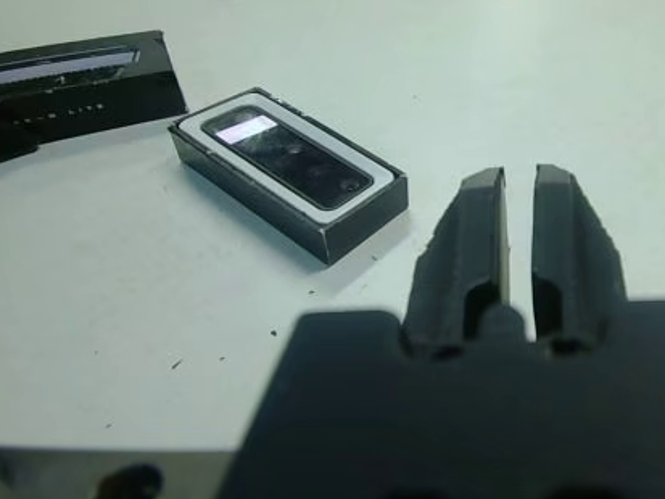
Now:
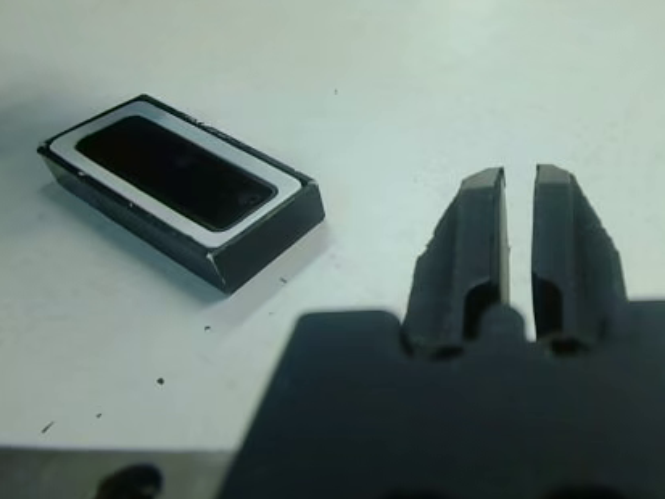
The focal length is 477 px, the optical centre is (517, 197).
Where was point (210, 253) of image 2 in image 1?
[322, 228]
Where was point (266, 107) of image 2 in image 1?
[354, 105]
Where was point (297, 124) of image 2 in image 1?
[381, 123]
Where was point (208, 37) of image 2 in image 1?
[302, 39]
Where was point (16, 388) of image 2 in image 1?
[149, 330]
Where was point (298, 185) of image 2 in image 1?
[391, 177]
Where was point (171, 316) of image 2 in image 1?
[281, 280]
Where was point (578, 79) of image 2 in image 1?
[634, 100]
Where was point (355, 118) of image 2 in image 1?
[431, 121]
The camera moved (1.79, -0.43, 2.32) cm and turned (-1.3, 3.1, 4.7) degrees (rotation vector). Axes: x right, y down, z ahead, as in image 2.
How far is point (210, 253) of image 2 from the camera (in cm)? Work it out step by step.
Match in image 1: (322, 228)
Lens distortion: small
With the camera's turn undone = (322, 228) rotated by (1.3, -3.1, -4.7) degrees = (294, 235)
Parallax in x = 294 − 210 = 84 px
Pixels from centre = 294 − 517 = -223 px
Depth = (focal length × move right − pixels from centre × move ahead) / parallax = (477 × 1.79 − (-223) × 2.32) / 84 = (853.83 − (-517.36)) / 84 = 1371.19 / 84 = 16.3 cm
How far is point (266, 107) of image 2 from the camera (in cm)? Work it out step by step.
Match in image 1: (354, 105)
Lens distortion: small
With the camera's turn undone = (354, 105) rotated by (1.3, -3.1, -4.7) degrees = (316, 107)
Parallax in x = 316 − 266 = 50 px
Pixels from centre = 316 − 517 = -201 px
Depth = (focal length × move right − pixels from centre × move ahead) / parallax = (477 × 1.79 − (-201) × 2.32) / 50 = (853.83 − (-466.32)) / 50 = 1320.15 / 50 = 26.4 cm
